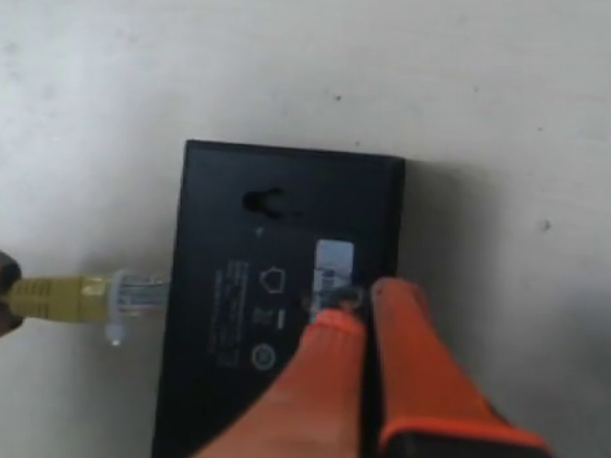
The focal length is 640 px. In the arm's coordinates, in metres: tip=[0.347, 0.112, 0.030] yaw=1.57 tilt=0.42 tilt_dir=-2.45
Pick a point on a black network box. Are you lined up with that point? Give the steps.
Black network box: pixel (280, 226)
Going straight down, the gripper lands at: (420, 278)
Error right in the picture ≈ -0.028 m
Error up in the picture ≈ 0.015 m
Picture right, in the arm's axes = (cos(yaw), sin(yaw)) = (cos(1.57), sin(1.57)) = (0.001, 1.000)
Picture up, in the arm's axes = (-sin(yaw), cos(yaw)) = (-1.000, 0.001)
Move = error right × picture right + error up × picture up = -0.028 × (0.001, 1.000) + 0.015 × (-1.000, 0.001) = (-0.015, -0.028) m
Goal = tip + move = (0.347, 0.112) + (-0.015, -0.028) = (0.332, 0.084) m
Distance to move = √((-0.015)² + (-0.028)²) = 0.032 m
Lined up (within 0.02 m)? 0.032 ≥ 0.02, so no
